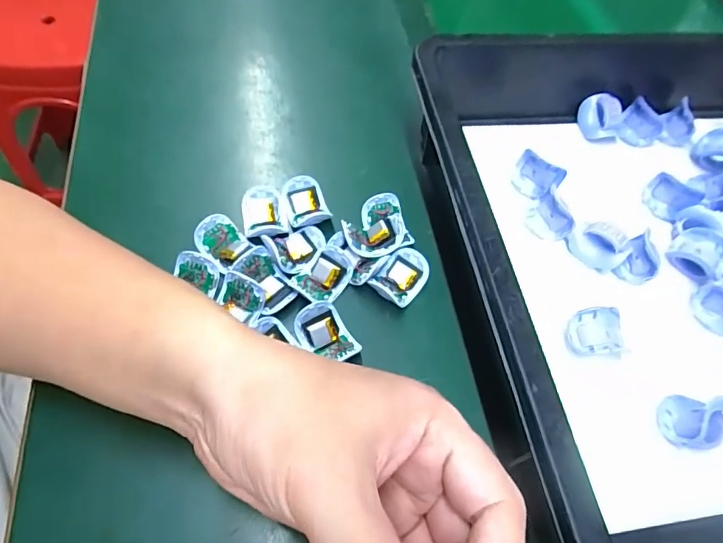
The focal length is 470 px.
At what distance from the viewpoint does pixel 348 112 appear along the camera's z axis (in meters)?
0.447

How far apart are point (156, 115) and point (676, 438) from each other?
444mm

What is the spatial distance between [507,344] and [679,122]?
0.320 metres

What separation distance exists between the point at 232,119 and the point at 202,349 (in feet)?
0.870

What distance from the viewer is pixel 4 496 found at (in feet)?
1.207

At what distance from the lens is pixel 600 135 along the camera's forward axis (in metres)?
0.404

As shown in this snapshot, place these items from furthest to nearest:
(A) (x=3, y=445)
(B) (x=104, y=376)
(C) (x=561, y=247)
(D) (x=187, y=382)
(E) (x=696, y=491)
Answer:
(A) (x=3, y=445), (C) (x=561, y=247), (E) (x=696, y=491), (B) (x=104, y=376), (D) (x=187, y=382)

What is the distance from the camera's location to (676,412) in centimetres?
28.9

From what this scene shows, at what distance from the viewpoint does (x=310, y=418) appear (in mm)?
161

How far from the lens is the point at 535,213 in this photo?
363 millimetres

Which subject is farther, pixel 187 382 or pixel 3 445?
pixel 3 445

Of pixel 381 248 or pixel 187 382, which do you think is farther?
pixel 381 248

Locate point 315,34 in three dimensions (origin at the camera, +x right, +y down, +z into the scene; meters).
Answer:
(-0.048, -0.249, 0.497)

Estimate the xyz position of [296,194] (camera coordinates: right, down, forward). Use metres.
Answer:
(-0.048, -0.057, 0.350)

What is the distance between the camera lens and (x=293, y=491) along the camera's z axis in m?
0.151

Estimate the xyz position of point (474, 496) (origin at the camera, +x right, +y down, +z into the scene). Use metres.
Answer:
(0.040, 0.080, 0.168)

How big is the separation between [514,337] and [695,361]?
0.180 meters

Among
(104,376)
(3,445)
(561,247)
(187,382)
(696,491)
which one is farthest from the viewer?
(3,445)

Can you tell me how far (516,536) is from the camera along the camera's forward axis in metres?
0.160

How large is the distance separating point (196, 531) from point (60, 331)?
0.427 feet

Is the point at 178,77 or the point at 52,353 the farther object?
the point at 178,77

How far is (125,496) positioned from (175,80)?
34.7cm

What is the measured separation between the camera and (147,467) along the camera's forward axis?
0.263 metres
